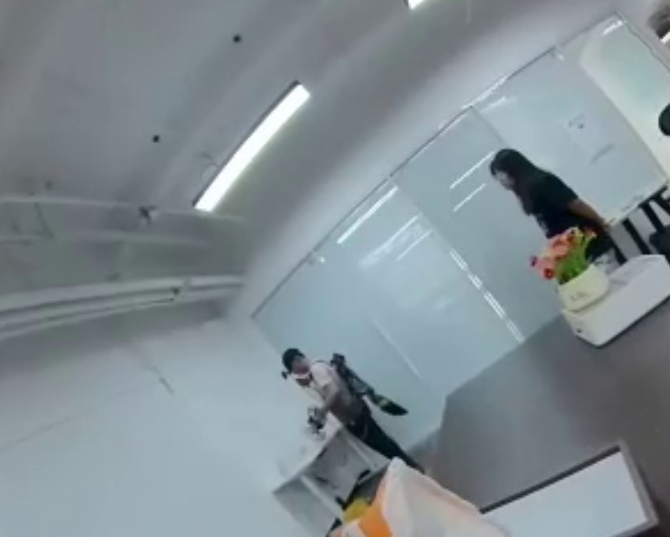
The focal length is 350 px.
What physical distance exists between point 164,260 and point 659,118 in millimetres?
4249

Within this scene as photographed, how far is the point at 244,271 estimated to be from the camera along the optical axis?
400.6 cm

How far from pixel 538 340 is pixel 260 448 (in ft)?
8.77

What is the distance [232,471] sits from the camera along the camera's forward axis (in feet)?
8.17

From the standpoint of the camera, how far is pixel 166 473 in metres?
2.14

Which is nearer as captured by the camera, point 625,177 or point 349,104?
point 625,177

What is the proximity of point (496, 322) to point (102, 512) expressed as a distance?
3479 mm

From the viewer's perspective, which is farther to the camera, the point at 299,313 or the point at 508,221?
the point at 299,313

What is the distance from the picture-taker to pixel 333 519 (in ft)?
8.56

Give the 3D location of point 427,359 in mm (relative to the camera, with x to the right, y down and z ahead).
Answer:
(918, 883, 3292)

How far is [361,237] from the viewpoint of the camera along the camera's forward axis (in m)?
3.54

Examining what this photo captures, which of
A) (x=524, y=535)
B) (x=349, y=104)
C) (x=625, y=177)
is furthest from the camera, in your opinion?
(x=349, y=104)

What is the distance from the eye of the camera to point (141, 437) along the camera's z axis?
7.392 ft

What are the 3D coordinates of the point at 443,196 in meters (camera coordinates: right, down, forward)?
(0.996, -0.714, 3.263)

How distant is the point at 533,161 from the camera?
116.08 inches

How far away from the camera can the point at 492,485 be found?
0.47m

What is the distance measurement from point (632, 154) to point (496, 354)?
234.8 centimetres

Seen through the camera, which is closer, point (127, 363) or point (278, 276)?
point (127, 363)

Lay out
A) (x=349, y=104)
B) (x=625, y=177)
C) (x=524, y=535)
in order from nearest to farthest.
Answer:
(x=524, y=535) < (x=625, y=177) < (x=349, y=104)

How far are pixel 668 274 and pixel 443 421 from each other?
2.498 feet

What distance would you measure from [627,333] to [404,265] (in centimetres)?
281.6

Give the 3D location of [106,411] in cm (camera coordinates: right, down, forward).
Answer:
(-169.8, 90.6, 223.6)

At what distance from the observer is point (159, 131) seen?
9.715 ft
